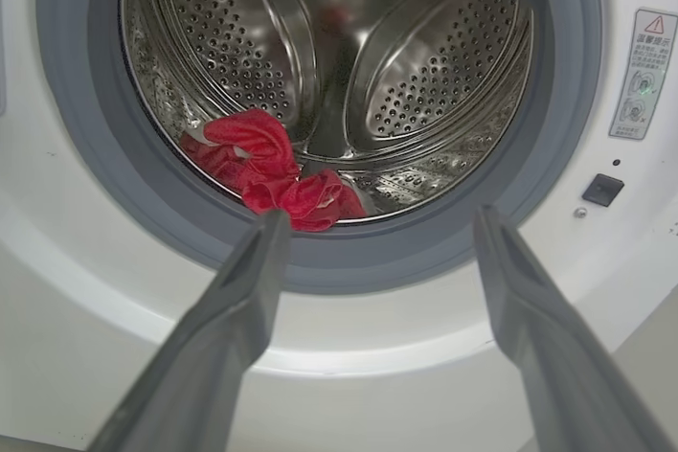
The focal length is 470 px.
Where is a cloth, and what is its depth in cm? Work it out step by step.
Location: (246, 157)
Edges: (246, 205), (292, 153)
Size in the image = √((292 − 246)² + (205 − 153)²) = 69 px
Actual size ≈ 6.5 cm
Distance from the camera = focal length × actual size ÷ size in the image = 470 × 6.5 ÷ 69 = 44.3 cm
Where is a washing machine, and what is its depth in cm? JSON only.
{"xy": [553, 40], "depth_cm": 28.6}
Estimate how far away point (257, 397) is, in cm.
42.9
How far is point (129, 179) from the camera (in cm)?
32.7
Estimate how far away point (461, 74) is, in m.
0.701
